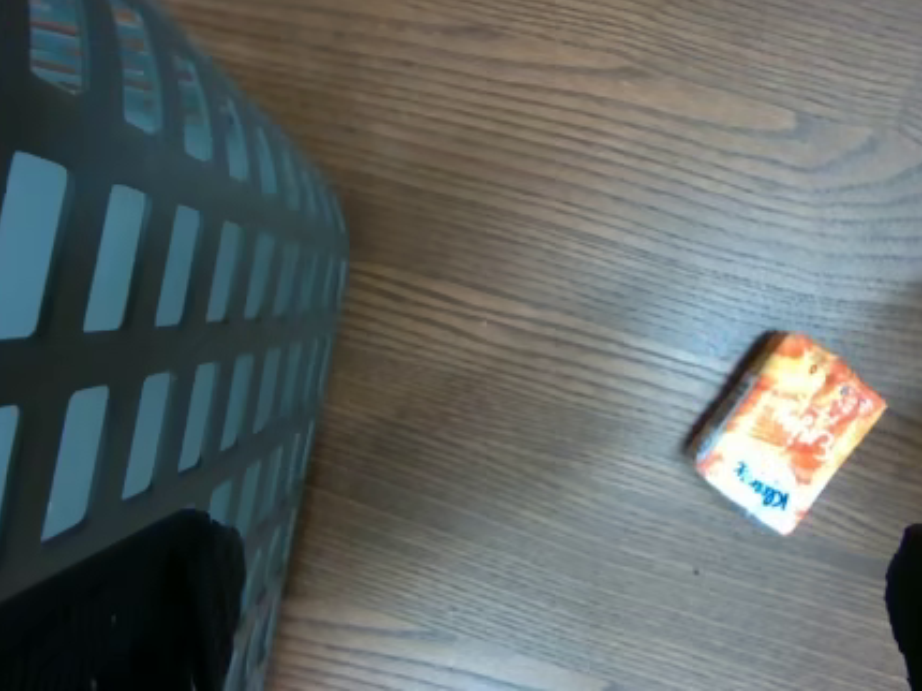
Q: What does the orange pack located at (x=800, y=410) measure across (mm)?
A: From the image, the width of the orange pack located at (x=800, y=410) is estimated at 56 mm.
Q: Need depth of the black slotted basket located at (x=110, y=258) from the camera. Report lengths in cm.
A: In this image, the depth of the black slotted basket located at (x=110, y=258) is roughly 12.0 cm.
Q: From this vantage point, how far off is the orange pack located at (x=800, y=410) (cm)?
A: The distance from the camera to the orange pack located at (x=800, y=410) is 30.3 cm.
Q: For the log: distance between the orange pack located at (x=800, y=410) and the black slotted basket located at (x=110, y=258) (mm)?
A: The 3D distance between the orange pack located at (x=800, y=410) and the black slotted basket located at (x=110, y=258) comes to 265 mm.
